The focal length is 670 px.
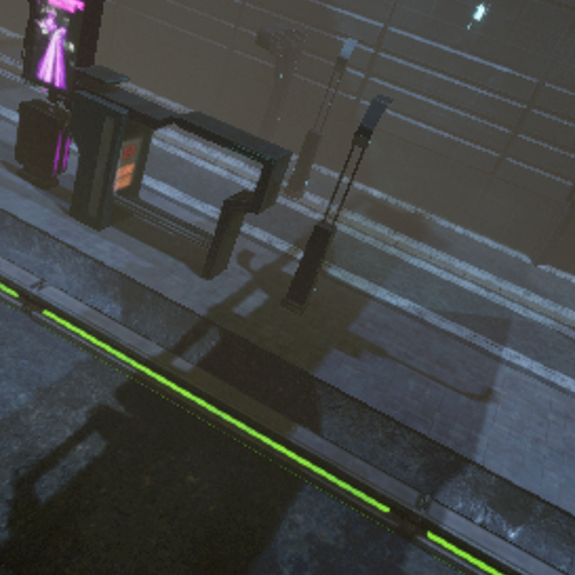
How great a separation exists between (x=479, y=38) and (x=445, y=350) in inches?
514

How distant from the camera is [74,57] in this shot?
17.7 m

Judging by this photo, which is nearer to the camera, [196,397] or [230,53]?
[196,397]

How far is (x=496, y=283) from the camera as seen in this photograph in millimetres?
24463

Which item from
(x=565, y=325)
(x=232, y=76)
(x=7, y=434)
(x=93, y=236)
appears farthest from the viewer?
(x=232, y=76)

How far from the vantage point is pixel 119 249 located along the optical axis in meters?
17.9

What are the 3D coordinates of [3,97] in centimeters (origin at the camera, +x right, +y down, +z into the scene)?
(-1092, -721, 2479)

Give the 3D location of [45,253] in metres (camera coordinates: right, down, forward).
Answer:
(-6.53, -0.90, 17.33)

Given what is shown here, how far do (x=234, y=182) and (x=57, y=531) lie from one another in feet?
52.8

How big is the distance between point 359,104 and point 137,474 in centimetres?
1967

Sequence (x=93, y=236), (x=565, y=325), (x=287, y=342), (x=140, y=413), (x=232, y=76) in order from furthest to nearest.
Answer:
1. (x=232, y=76)
2. (x=565, y=325)
3. (x=93, y=236)
4. (x=287, y=342)
5. (x=140, y=413)

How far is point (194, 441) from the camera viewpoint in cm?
1419

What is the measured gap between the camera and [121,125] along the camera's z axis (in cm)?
1696

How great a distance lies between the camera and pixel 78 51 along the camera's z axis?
17.6m

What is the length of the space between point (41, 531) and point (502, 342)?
47.2 feet

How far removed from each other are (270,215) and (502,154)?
32.1ft

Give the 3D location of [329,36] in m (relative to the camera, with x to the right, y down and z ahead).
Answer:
(1.44, -9.86, 27.64)

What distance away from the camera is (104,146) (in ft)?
57.0

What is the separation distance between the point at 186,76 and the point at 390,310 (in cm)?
1650

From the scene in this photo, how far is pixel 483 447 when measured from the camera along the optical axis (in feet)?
51.5

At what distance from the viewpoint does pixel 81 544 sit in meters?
11.0

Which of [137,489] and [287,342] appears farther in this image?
[287,342]
